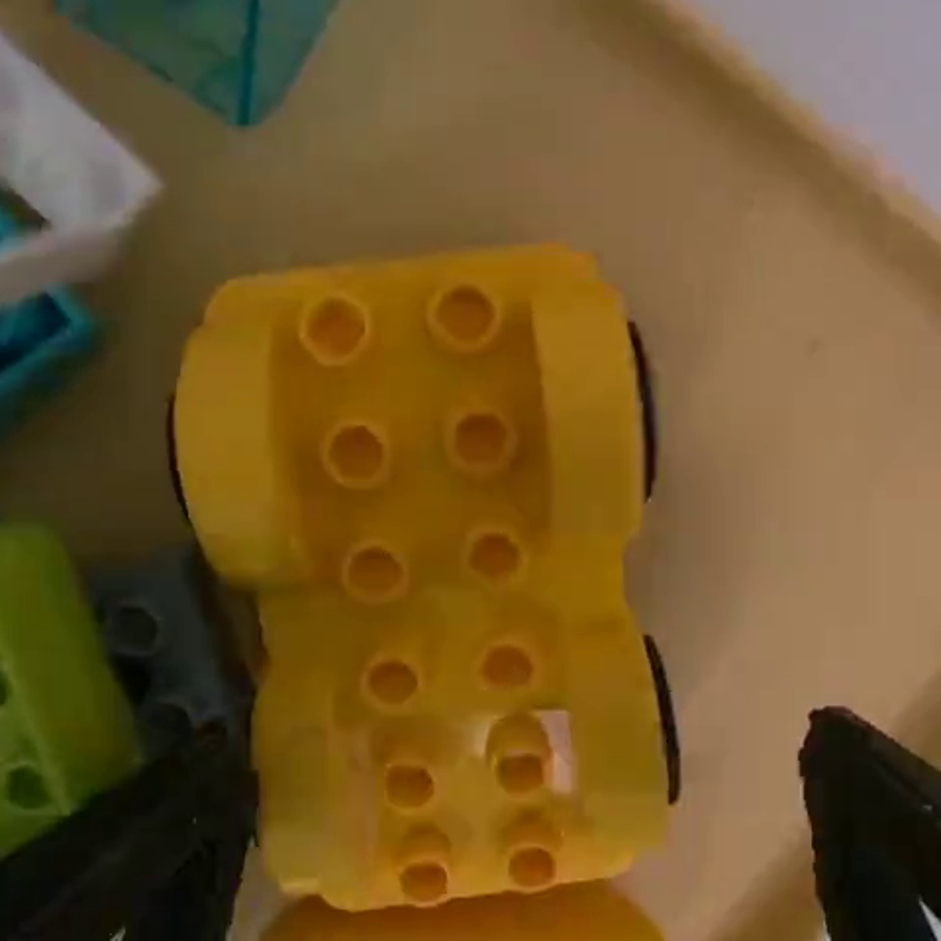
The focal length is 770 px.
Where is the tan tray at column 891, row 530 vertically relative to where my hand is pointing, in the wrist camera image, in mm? 6 millimeters up
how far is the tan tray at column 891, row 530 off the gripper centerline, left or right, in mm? 63 millimeters to the right
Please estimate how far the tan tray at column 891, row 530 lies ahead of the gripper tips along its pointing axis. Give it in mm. About 45 millimeters
